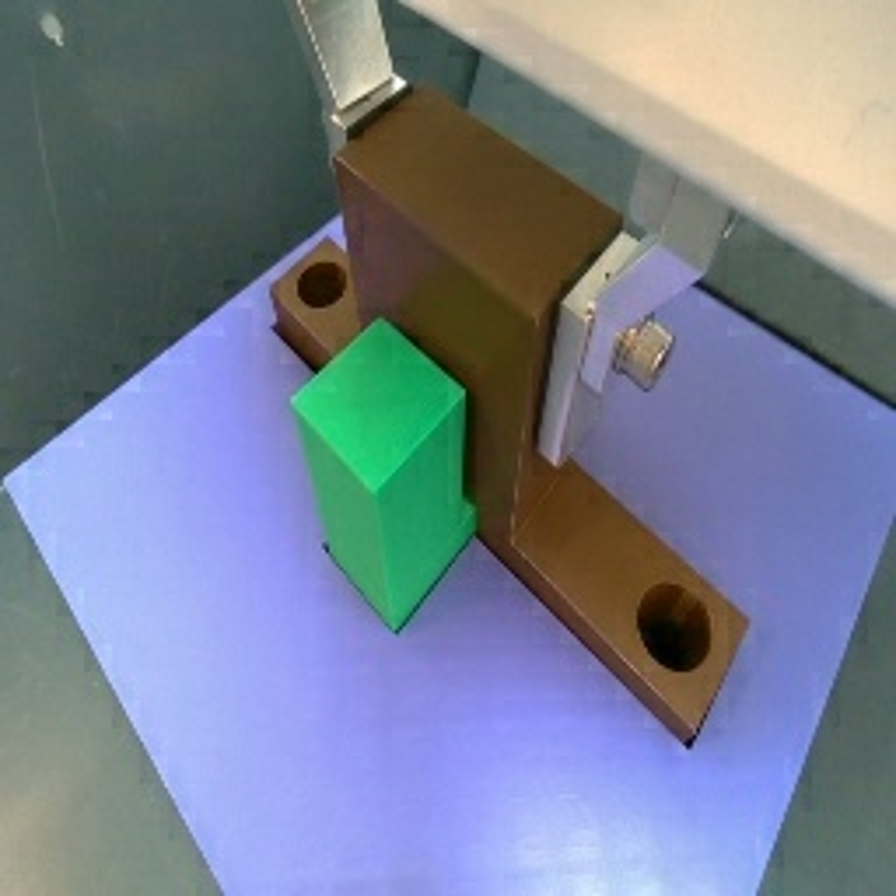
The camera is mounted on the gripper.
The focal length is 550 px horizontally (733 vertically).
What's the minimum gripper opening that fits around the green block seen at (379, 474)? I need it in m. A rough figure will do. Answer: Best guess: 0.06m.
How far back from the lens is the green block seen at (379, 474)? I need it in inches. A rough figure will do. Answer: Approximately 5in.
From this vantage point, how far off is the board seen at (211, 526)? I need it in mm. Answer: I'd estimate 177mm.
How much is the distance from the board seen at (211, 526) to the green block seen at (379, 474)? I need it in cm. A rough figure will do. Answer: Roughly 8cm.
